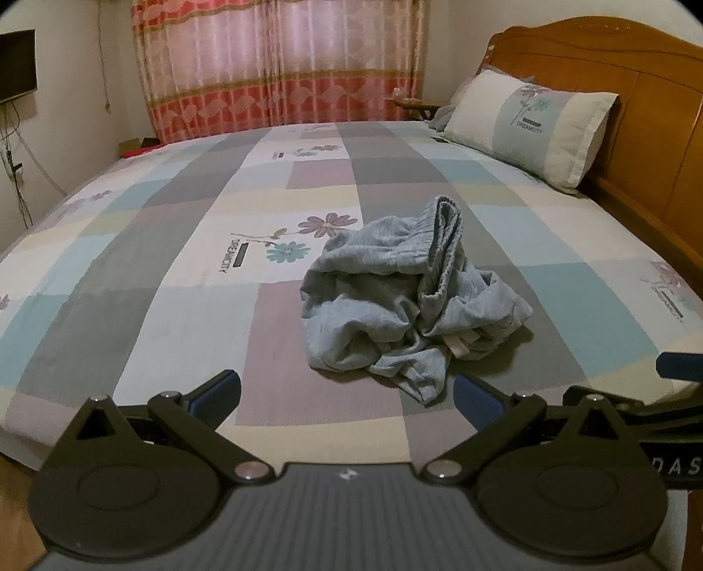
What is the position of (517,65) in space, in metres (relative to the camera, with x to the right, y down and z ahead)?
(0.795, -1.084, 1.087)

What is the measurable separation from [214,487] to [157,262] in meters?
0.582

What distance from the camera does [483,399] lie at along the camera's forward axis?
113mm

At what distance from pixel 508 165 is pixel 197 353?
1038mm

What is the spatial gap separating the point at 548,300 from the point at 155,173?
1.251 metres

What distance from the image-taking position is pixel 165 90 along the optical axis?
192.6 centimetres

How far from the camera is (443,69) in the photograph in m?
2.096

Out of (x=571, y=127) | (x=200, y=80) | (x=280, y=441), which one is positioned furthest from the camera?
(x=200, y=80)

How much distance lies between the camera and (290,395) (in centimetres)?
33.0

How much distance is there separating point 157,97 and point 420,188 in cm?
248.7

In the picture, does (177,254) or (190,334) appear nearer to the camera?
(190,334)

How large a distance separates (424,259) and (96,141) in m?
2.627

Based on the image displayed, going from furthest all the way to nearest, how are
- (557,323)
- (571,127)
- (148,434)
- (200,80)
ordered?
(200,80) → (571,127) → (557,323) → (148,434)

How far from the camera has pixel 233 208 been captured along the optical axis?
68.6cm

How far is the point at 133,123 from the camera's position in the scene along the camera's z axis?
2058mm

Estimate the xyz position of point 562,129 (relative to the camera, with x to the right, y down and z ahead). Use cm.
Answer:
(61.6, -48.1, 69.9)

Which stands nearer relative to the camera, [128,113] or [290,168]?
[290,168]

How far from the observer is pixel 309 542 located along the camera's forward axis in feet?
0.127

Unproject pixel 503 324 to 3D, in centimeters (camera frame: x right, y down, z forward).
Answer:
(16.1, 2.8, 31.2)

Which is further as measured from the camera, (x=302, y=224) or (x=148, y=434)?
(x=302, y=224)

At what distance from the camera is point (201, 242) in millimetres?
573

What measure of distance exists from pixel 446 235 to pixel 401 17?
2503 mm

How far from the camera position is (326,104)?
2.210 meters
